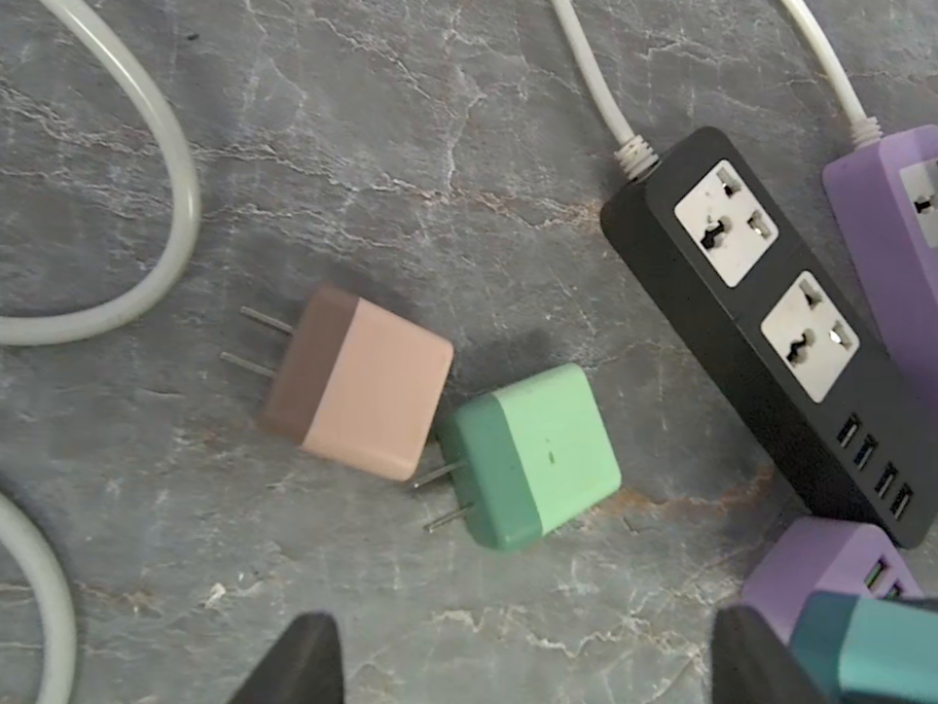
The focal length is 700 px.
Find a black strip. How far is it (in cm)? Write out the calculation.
Pixel: (764, 338)
Endpoints: (654, 168), (924, 535)
Size in pixels = √((924 − 654)² + (535 − 168)²) = 456 px
True size ≈ 15.8 cm
Depth = focal length × true size / size in pixels = 700 × 15.8 / 456 = 24.3 cm
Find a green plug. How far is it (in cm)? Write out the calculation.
Pixel: (530, 453)
Endpoints: (455, 488), (607, 432)
Size in pixels = √((607 − 455)² + (488 − 432)²) = 162 px
True size ≈ 5.0 cm
Depth = focal length × true size / size in pixels = 700 × 5.0 / 162 = 21.6 cm
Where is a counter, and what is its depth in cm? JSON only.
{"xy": [154, 561], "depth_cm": 18.9}
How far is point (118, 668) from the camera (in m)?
0.180
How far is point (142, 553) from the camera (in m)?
0.188
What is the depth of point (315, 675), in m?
0.083
